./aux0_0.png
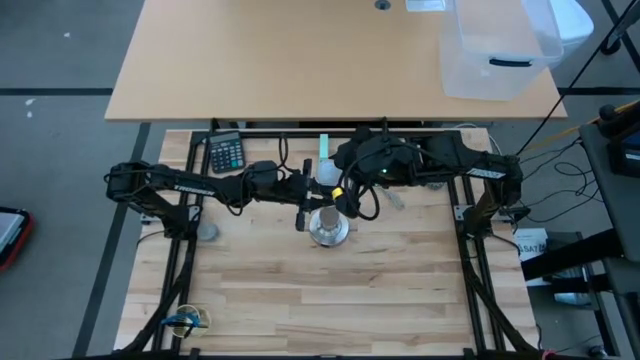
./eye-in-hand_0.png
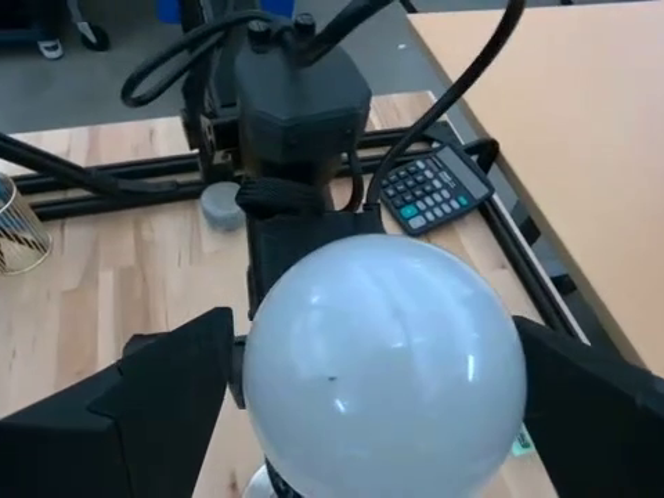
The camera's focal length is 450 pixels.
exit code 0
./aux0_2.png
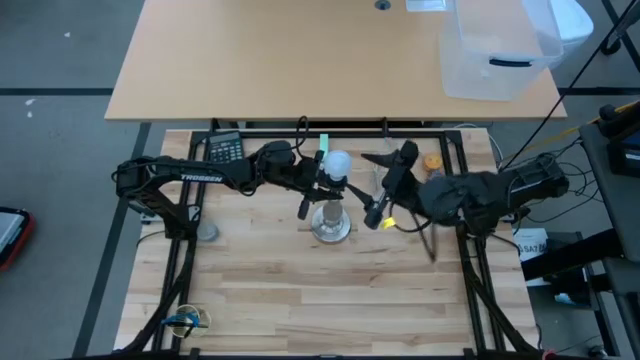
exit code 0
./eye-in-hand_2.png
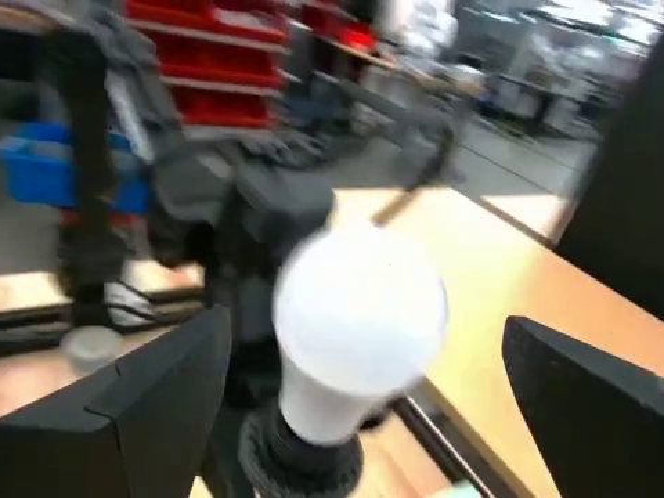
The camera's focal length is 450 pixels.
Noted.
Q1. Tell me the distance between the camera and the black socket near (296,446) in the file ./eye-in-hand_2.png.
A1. 17.8 cm

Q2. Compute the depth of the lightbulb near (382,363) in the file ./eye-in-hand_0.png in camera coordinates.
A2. 8.5 cm

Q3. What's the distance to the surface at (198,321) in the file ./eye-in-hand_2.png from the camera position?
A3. 9.5 cm

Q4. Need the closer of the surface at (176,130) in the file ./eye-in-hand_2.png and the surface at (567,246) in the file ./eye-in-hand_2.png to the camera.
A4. the surface at (176,130) in the file ./eye-in-hand_2.png

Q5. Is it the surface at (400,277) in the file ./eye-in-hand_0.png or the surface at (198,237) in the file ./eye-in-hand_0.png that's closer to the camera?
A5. the surface at (400,277) in the file ./eye-in-hand_0.png

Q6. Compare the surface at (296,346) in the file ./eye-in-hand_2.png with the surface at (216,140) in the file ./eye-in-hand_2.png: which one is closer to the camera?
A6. the surface at (296,346) in the file ./eye-in-hand_2.png

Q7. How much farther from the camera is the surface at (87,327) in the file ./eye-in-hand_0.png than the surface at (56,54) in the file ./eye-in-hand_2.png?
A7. 9.4 cm

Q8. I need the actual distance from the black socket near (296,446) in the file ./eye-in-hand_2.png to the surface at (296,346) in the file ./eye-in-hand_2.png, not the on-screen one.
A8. 5.8 cm

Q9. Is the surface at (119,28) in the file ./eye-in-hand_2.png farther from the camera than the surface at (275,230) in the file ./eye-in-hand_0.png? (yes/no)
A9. yes

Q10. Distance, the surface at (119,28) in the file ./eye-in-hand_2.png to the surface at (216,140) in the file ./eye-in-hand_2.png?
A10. 19.3 cm

